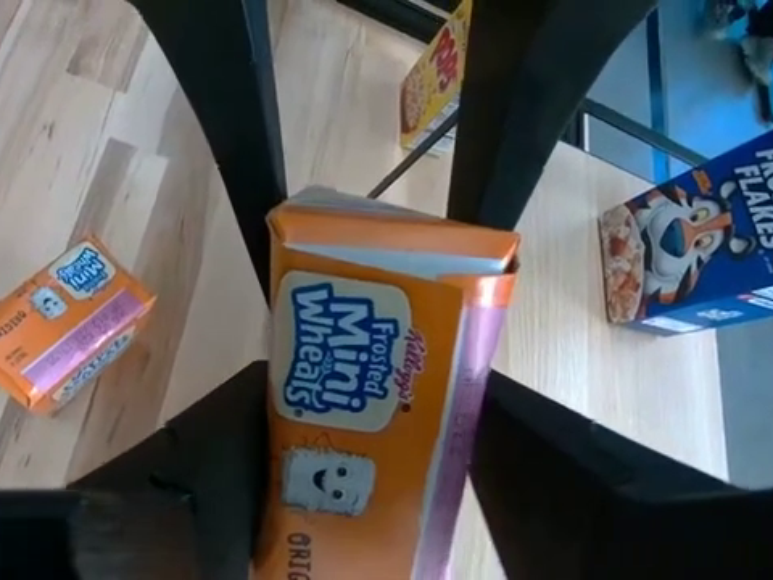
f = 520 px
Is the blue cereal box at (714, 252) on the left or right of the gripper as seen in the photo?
In this image, the blue cereal box at (714, 252) sits on the gripper's right.
